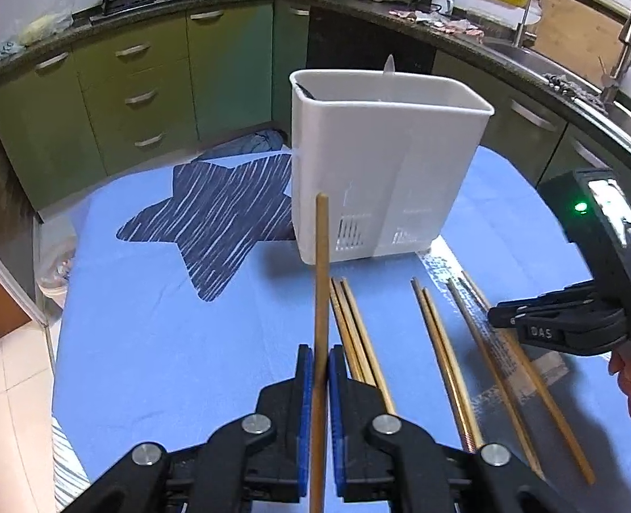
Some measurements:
**Has point column 118, row 149 got more than 60 centimetres of space between it and the camera? Answer yes or no.**
Yes

**the blue cloth at pixel column 152, row 353 further than 10 centimetres from cam
Answer yes or no.**
Yes

**Can you tell how far point column 112, row 375 is from the camera?**
~23 centimetres

**I need to know which is nearer the camera, point column 396, row 9 or point column 389, row 166.**
Point column 389, row 166

**How far apart, point to point, are point column 112, row 375 and the white slotted utensil holder at pixel column 379, row 154?**
~26 centimetres

**At what distance from the camera does point column 163, row 279 appear?**
~29 centimetres

**Between point column 364, row 286 and the white slotted utensil holder at pixel column 379, row 154, which is further from where the shot was taken?**
Point column 364, row 286

